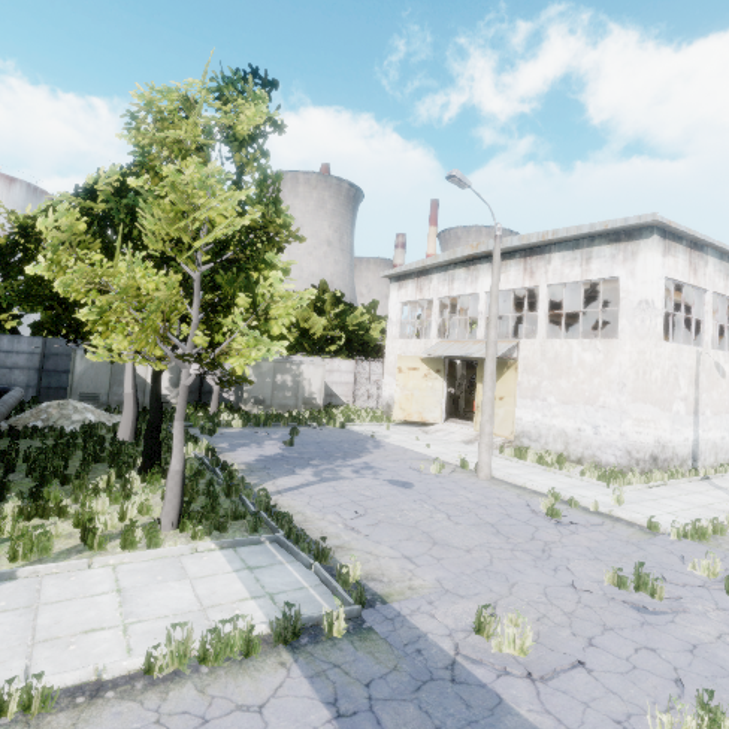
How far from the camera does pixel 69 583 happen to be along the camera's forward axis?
7782 mm

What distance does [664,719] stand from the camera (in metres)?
5.12

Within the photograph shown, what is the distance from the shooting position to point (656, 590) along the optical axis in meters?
8.42

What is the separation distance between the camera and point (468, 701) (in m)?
5.64

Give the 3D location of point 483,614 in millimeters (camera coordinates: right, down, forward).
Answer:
(1826, 3775, 7517)

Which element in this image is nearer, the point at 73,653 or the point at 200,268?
the point at 73,653

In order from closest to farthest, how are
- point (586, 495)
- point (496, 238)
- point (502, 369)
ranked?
point (586, 495)
point (496, 238)
point (502, 369)

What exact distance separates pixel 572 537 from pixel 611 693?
5.77 meters

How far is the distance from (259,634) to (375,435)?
1856 cm

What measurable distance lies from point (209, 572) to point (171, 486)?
2416mm

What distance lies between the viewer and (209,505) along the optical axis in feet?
36.2

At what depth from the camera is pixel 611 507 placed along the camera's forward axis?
14.1 meters

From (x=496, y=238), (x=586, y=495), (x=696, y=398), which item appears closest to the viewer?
(x=586, y=495)

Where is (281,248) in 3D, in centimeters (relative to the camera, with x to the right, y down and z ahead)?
(-191, -272, 1101)

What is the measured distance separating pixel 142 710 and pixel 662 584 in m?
8.68

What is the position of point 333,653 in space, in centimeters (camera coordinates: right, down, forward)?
(-37, 364, 639)

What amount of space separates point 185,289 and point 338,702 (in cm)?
915

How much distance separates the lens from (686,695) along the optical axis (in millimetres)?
5860

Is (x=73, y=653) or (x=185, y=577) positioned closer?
(x=73, y=653)

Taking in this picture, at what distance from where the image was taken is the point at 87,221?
1371cm

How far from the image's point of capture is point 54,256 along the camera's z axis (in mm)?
8773

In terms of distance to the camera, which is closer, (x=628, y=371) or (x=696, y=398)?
(x=628, y=371)

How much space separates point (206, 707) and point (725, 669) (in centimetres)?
656
